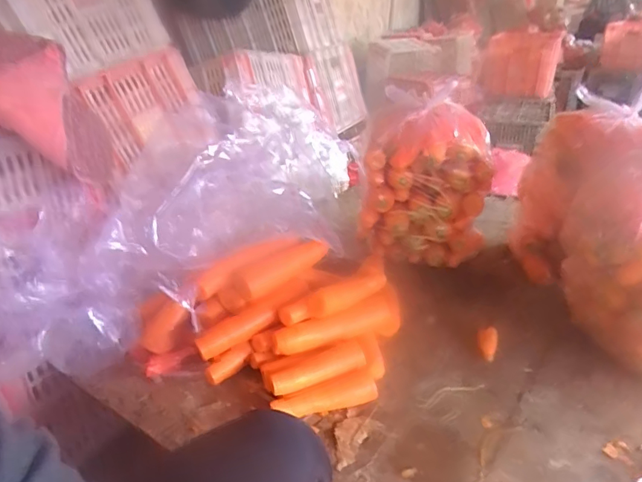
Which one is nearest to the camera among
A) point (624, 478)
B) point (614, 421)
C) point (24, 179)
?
point (624, 478)

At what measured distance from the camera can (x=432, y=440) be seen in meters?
0.615

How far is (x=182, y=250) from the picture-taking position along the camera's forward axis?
0.733 m

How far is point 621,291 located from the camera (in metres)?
0.621

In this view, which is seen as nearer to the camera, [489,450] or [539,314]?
[489,450]

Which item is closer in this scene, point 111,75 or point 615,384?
point 615,384

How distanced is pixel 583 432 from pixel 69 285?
0.792 meters

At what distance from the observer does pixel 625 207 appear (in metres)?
0.563

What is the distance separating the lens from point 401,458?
594 millimetres

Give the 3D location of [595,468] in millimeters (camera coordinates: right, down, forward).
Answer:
(329, 272, 579)

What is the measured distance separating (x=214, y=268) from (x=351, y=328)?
227mm

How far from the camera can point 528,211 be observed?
3.154 feet

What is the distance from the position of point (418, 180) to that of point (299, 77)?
851 millimetres

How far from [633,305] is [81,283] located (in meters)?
0.814

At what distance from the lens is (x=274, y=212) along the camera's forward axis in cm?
87.8

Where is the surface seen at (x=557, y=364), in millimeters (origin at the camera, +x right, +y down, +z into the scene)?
(353, 185, 722)

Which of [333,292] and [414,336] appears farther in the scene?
[414,336]

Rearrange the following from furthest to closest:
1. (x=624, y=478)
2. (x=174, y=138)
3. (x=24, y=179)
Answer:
1. (x=174, y=138)
2. (x=24, y=179)
3. (x=624, y=478)

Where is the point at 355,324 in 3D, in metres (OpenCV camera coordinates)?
(0.051, 0.124, 0.718)

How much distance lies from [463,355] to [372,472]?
0.251 m

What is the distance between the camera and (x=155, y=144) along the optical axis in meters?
0.878

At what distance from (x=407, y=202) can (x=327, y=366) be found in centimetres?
40.6

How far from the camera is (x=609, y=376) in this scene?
695 millimetres
